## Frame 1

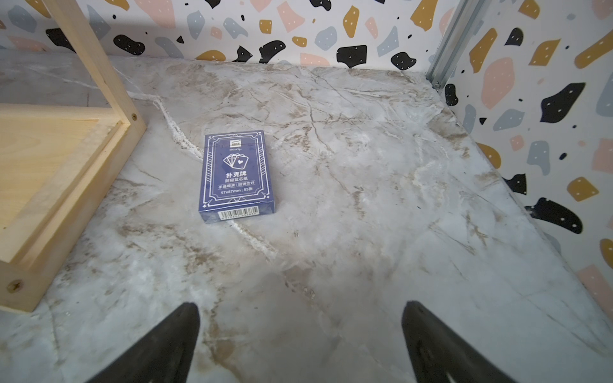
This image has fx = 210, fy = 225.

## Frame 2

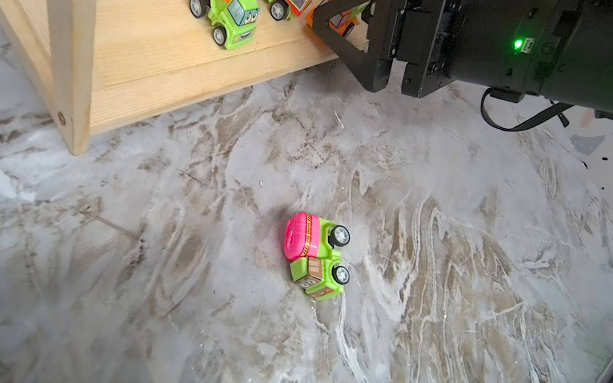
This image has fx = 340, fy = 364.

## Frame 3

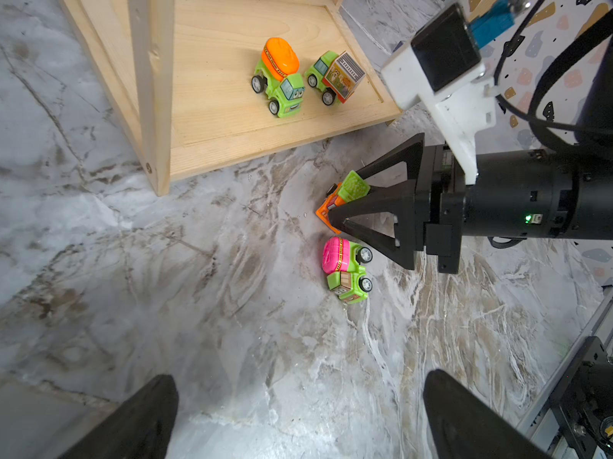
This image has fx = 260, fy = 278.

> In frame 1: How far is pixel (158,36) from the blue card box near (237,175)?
~14.0 inches.
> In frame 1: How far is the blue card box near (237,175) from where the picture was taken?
~7.4 inches.
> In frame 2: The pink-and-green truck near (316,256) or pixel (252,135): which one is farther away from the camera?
Pixel (252,135).
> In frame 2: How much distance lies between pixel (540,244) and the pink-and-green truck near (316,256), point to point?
~13.4 inches.
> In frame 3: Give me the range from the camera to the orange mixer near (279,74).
~8.6 inches.
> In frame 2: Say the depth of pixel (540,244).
~17.2 inches.
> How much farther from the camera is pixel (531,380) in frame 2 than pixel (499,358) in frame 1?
7.7 inches.
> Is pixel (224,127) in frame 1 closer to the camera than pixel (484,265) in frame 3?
Yes.
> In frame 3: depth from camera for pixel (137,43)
~4.0 inches.
